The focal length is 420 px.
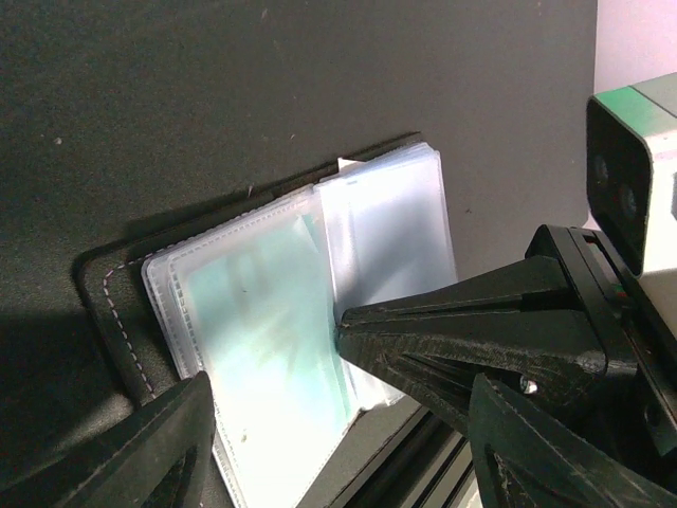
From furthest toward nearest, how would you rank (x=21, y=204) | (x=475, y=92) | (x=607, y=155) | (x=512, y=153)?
1. (x=512, y=153)
2. (x=475, y=92)
3. (x=607, y=155)
4. (x=21, y=204)

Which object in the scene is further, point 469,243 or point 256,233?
point 469,243

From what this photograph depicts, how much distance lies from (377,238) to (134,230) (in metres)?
0.089

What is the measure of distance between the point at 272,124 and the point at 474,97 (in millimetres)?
161

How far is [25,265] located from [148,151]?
36 millimetres

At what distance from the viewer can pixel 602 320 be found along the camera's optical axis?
0.124 meters

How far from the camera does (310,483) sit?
0.469 feet

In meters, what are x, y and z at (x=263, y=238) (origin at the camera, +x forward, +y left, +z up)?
(0.120, 0.022, 0.005)

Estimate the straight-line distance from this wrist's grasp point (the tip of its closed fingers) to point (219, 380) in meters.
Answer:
0.036

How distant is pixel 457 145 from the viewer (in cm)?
23.1

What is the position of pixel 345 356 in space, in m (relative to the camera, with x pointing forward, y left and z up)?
(0.149, -0.002, -0.035)

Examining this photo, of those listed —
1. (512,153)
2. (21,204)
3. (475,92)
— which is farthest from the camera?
(512,153)

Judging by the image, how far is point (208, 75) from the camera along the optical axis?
0.111m

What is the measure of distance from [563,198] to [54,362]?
470 mm

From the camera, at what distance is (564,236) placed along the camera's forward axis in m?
0.157

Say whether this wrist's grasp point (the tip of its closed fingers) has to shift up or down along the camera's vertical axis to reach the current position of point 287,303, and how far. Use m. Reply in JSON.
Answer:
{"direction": "up", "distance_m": 0.019}

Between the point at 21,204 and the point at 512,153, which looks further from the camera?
the point at 512,153

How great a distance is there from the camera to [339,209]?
0.146 metres

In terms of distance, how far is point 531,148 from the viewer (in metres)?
0.338

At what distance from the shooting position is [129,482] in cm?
6.3

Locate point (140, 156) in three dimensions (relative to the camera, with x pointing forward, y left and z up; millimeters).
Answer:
(99, 48, 24)

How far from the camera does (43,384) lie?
8.7 cm

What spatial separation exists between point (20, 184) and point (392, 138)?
137 mm

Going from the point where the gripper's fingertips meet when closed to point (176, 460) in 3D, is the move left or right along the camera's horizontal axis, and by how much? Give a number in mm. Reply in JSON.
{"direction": "left", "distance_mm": 32}

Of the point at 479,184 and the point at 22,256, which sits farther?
the point at 479,184

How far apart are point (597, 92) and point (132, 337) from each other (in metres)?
0.666

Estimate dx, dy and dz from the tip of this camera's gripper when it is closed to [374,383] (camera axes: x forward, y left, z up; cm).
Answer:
(7.3, -1.4, -1.8)
